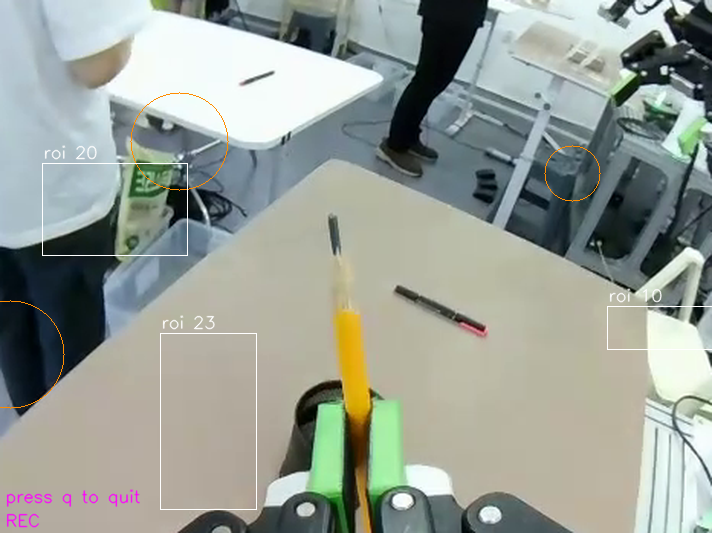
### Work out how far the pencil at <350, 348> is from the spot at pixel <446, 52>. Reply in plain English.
Straight line: 8.3 ft.

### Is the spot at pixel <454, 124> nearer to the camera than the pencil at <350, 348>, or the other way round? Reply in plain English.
That would be the pencil at <350, 348>.

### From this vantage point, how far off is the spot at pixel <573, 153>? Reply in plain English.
Roughly 11.3 ft from the viewpoint.

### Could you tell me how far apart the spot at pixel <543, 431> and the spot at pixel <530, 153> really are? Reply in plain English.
approx 6.7 ft

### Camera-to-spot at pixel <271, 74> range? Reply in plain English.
4.1 ft.

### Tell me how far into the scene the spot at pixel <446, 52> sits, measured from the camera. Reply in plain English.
Somewhere near 8.0 ft.

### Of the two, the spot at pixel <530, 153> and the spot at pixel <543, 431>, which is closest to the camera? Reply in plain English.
The spot at pixel <543, 431>.

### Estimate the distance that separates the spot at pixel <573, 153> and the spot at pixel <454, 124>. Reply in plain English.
Around 2.7 ft.

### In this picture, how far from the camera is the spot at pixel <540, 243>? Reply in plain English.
The camera is 8.8 ft from the spot at pixel <540, 243>.

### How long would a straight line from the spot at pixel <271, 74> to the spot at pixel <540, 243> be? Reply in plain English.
The distance is about 6.1 ft.

